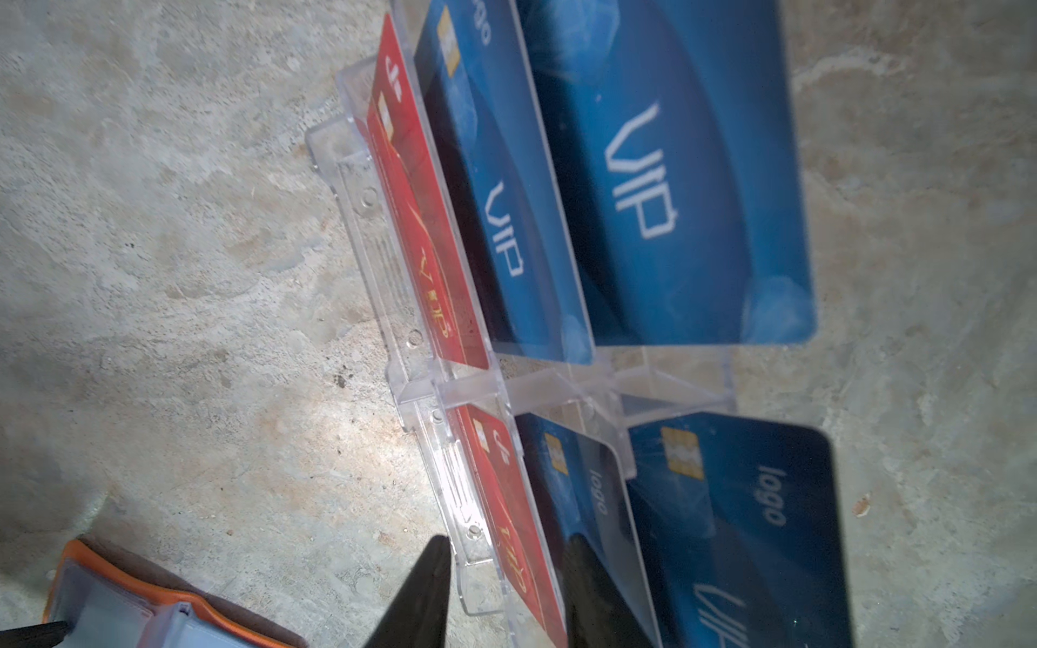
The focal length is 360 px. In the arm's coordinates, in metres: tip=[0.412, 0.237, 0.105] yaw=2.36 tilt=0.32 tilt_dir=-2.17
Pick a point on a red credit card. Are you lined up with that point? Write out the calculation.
Red credit card: at (397, 142)
Spot straight below the gripper: (507, 429)
Gap right in the picture ≈ -0.031 m
Gap up in the picture ≈ 0.105 m
Picture right, in the arm's axes = (cos(yaw), sin(yaw)) = (cos(2.36), sin(2.36)) = (-0.710, 0.704)
Picture up, in the arm's axes = (-sin(yaw), cos(yaw)) = (-0.704, -0.710)
Move = gap right · picture right + gap up · picture up = -0.031 · (-0.710, 0.704) + 0.105 · (-0.704, -0.710) = (-0.052, -0.096) m
Goal = tip + move = (0.412, 0.237) + (-0.052, -0.096) = (0.360, 0.141) m
Length of the move = √((-0.052)² + (-0.096)²) = 0.109 m
Lined up (within 0.02 m)? 0.109 ≥ 0.02, so no
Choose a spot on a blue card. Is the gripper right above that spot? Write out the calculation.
Blue card: at (660, 77)
Spot straight below the gripper: (507, 429)
Gap right in the picture ≈ 0.029 m
Gap up in the picture ≈ 0.096 m
Picture right, in the arm's axes = (cos(yaw), sin(yaw)) = (cos(2.36), sin(2.36)) = (-0.710, 0.704)
Picture up, in the arm's axes = (-sin(yaw), cos(yaw)) = (-0.704, -0.710)
Move = gap right · picture right + gap up · picture up = 0.029 · (-0.710, 0.704) + 0.096 · (-0.704, -0.710) = (-0.088, -0.048) m
Goal = tip + move = (0.412, 0.237) + (-0.088, -0.048) = (0.324, 0.189) m
Length of the move = √((-0.088)² + (-0.048)²) = 0.100 m
Lined up (within 0.02 m)? 0.100 ≥ 0.02, so no
